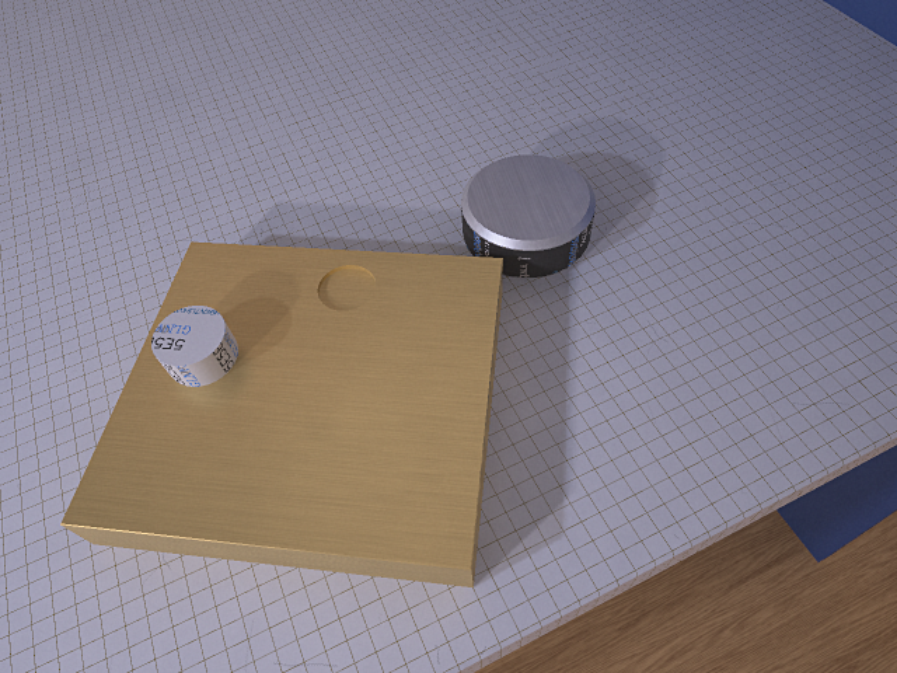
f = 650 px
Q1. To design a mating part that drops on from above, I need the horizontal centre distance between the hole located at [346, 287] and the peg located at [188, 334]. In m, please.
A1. 0.088 meters.

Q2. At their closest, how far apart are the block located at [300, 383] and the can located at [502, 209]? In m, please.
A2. 0.009 meters.

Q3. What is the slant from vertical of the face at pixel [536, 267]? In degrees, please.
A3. 0 degrees.

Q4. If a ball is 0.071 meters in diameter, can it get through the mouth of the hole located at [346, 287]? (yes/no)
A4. No.

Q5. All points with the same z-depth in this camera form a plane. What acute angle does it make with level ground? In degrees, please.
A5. 35 degrees.

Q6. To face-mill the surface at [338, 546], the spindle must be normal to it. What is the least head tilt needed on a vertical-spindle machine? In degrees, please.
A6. 1 degree.

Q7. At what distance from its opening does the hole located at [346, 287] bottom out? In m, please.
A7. 0.003 meters.

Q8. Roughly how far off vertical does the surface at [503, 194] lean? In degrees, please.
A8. 90 degrees.

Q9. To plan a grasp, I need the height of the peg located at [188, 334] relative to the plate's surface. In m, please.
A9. 0.021 meters.

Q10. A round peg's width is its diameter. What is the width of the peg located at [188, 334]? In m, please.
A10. 0.039 meters.

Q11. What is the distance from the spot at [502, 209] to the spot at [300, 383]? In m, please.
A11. 0.164 meters.

